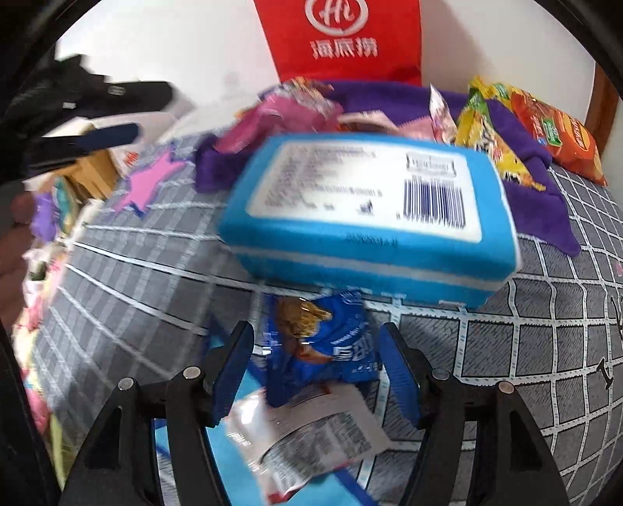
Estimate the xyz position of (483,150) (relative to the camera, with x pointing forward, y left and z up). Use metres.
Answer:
(0.142, -0.134, 0.092)

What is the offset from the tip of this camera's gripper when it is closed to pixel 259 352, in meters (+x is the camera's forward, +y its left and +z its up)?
(0.007, 0.036, -0.017)

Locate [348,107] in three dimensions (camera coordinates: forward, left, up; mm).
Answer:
(275, -44, 216)

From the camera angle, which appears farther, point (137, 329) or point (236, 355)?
point (137, 329)

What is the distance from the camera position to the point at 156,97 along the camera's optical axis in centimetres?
8.2

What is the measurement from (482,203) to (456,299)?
0.055 meters

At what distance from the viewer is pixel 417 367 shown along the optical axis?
3.00 inches

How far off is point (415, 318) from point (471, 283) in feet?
0.129

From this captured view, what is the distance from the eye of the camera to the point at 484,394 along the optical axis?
2.41 inches

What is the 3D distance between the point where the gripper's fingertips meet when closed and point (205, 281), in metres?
0.095

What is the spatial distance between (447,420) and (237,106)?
0.523m

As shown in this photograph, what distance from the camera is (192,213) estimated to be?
213 mm

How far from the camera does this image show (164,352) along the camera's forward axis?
0.452 ft

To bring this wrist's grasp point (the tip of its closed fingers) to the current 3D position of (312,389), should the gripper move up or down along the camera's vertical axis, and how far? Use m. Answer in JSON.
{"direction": "down", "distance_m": 0.024}

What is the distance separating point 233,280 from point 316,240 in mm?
83

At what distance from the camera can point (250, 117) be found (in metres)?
0.201

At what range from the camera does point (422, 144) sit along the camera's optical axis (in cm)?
12.2

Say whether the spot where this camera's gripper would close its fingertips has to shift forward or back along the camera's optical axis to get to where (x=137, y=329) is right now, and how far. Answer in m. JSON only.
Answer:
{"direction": "forward", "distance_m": 0.022}

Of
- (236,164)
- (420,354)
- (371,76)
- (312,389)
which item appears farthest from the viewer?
(371,76)

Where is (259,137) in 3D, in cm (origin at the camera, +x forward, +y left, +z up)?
(19.6, 5.3, 11.7)

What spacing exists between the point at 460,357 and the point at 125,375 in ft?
0.763

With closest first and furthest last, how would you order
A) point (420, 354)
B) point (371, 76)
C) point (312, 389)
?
1. point (420, 354)
2. point (312, 389)
3. point (371, 76)

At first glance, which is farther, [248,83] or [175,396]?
[248,83]

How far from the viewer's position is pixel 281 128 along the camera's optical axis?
0.612 ft

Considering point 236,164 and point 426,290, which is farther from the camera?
point 236,164

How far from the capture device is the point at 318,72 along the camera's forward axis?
0.914 ft

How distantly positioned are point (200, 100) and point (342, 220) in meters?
0.593
